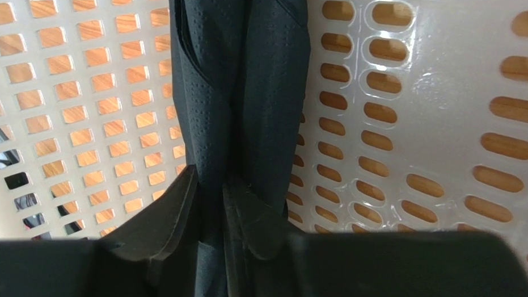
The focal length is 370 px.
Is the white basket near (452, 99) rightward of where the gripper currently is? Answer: Yes
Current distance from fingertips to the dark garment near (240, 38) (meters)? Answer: 0.061
